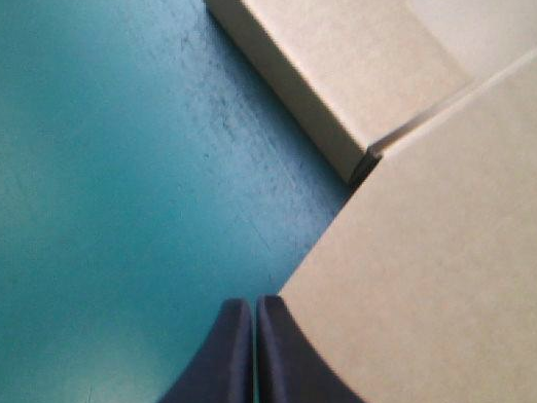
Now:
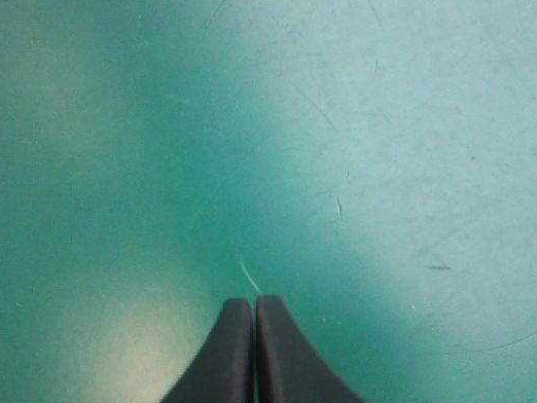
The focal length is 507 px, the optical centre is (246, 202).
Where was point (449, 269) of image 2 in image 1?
out of view
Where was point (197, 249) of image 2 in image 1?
out of view
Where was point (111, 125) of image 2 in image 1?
[79, 343]
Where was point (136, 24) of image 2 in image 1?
[87, 260]
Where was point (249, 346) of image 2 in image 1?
on the gripper
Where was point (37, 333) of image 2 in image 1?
out of view
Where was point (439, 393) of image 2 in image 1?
out of view
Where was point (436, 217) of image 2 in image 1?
hidden
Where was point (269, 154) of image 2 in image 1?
hidden
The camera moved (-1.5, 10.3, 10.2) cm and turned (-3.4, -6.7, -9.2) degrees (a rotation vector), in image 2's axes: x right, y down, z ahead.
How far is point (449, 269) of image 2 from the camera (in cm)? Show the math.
In image 1: out of view, so can't triangulate
Estimated depth ≈ 23.4 cm
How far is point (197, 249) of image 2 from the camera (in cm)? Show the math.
In image 1: out of view, so can't triangulate
Estimated depth ≈ 25.8 cm
